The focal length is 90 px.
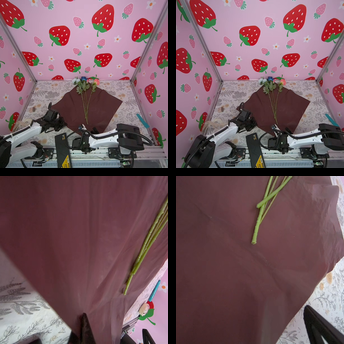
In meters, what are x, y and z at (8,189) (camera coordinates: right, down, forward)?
(-0.046, -0.040, 0.057)

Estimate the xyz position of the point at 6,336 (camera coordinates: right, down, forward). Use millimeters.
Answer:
(-77, 70, 88)

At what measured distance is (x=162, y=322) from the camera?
0.57 m

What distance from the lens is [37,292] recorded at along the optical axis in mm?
92

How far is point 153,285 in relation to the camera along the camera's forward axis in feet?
1.72

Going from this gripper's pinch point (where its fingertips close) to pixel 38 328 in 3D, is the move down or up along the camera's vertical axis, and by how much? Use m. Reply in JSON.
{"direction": "down", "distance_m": 0.024}

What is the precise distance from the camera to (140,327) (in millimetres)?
635

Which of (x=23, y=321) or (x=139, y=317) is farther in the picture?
(x=139, y=317)

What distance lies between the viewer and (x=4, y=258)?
66 mm

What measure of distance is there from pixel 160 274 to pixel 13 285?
2.152ft

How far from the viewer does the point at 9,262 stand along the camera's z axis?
0.07 m

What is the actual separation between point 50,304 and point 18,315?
0.104 feet

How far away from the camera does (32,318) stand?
0.326 feet

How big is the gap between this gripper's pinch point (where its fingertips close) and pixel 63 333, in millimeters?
87

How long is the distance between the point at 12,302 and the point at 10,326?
1.05 inches

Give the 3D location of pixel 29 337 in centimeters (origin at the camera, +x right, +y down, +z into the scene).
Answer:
(-6.5, 8.7, 10.7)

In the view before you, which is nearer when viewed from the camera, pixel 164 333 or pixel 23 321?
pixel 23 321

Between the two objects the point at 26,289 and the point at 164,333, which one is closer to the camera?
the point at 26,289

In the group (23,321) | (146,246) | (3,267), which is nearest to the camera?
(3,267)

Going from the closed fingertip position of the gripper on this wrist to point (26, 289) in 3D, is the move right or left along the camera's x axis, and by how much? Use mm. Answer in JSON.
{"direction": "left", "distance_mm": 50}

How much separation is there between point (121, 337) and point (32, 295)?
19.67 inches

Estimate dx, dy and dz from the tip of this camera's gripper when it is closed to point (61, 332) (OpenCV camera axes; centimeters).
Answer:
(-3.3, 5.1, 5.1)

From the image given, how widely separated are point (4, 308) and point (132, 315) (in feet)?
1.81

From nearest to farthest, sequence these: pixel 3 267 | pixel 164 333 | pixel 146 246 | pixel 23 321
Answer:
pixel 3 267, pixel 23 321, pixel 146 246, pixel 164 333

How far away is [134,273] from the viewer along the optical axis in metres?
0.20

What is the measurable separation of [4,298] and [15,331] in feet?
0.14

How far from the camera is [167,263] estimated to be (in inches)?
19.69
